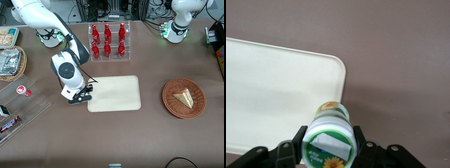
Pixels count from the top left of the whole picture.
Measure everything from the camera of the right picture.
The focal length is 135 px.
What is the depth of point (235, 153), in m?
0.34
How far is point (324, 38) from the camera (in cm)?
29.1
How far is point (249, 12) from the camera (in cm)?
28.2
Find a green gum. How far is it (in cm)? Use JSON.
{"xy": [330, 135], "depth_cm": 12.1}
